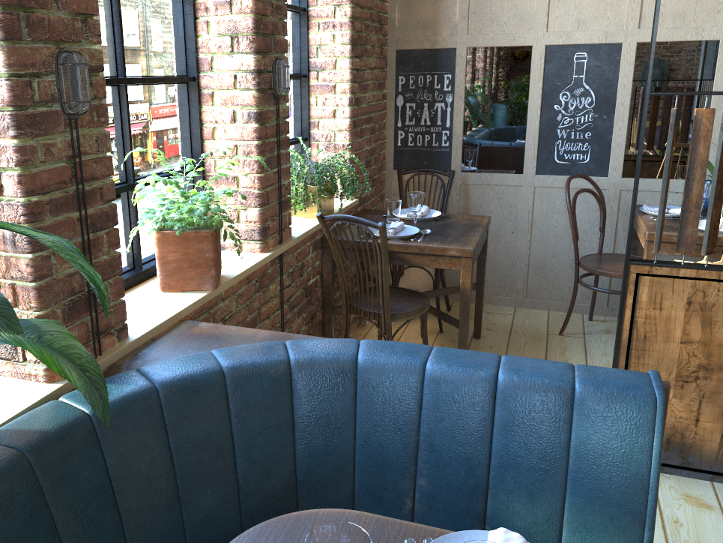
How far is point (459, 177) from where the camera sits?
4.32 m

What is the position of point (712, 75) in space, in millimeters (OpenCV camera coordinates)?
(1924, -1084, 3803)

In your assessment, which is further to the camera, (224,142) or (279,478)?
(224,142)

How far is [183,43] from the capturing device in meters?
2.43

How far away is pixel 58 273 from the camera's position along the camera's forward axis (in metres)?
1.50

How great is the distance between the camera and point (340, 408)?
5.46ft

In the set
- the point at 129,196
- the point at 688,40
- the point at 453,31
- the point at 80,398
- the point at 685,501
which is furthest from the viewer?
the point at 453,31

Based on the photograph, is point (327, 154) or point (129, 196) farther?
point (327, 154)

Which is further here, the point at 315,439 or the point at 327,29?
the point at 327,29

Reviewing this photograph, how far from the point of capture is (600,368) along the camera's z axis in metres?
1.62

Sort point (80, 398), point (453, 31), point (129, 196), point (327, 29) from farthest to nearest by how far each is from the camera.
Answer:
point (453, 31)
point (327, 29)
point (129, 196)
point (80, 398)

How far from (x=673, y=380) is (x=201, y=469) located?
1838 millimetres

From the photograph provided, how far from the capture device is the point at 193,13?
2395 mm

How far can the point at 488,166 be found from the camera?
4.27 m

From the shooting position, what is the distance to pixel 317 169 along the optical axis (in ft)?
10.3

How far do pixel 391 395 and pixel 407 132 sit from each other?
2959 millimetres

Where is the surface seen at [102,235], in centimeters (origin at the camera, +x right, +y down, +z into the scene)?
(-66, -9, 162)

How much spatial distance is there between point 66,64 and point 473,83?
3149mm

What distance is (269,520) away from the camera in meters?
1.30

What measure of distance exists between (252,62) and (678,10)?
8.58ft

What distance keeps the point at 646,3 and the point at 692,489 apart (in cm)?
262

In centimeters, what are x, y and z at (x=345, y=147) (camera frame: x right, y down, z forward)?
(-9, -69, 365)

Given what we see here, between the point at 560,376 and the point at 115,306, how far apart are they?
1.13m
